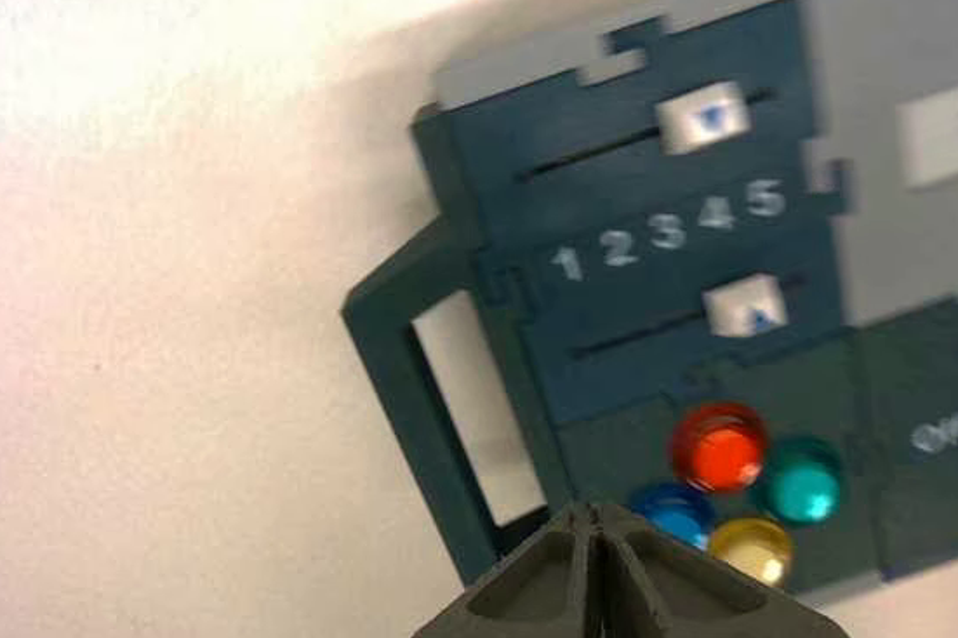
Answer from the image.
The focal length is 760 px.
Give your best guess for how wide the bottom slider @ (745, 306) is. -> 2.5 centimetres
